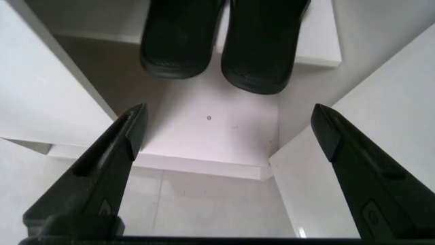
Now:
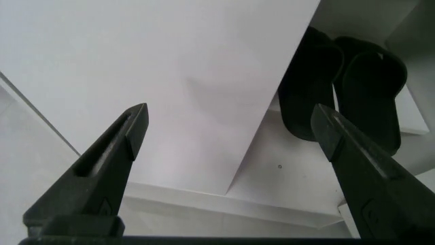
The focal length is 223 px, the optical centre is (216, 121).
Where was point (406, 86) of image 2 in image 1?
[336, 0]
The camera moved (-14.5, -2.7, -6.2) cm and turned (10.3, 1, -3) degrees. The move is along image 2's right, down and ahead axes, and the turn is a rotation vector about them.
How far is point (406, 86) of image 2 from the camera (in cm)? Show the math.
Match in image 1: (336, 0)
Lens distortion: small
With the camera's turn undone = (336, 0) rotated by (-10.3, -1, 3) degrees = (327, 54)
Disparity in x = 327 - 406 = -79 px
Pixels from centre = 327 - 216 = 111 px
Depth = (focal length · move right - pixels from centre · move ahead) / disparity = (223 · (-14.5) - 111 · (-6.2)) / (-79) = (-3233.5 - (-688.2)) / (-79) = -2545.3 / (-79) = 32.2 cm
